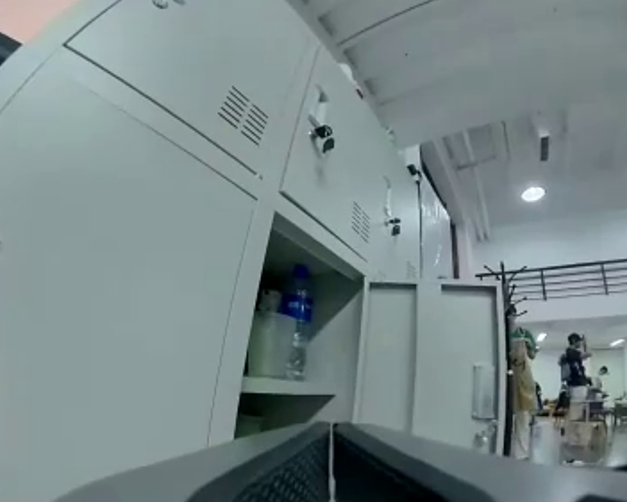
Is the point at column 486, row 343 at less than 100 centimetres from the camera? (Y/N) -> Y
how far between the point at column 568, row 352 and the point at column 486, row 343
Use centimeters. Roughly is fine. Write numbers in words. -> four hundred seventy-five centimetres
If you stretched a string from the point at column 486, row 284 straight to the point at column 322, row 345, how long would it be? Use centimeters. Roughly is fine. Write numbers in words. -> thirty-four centimetres
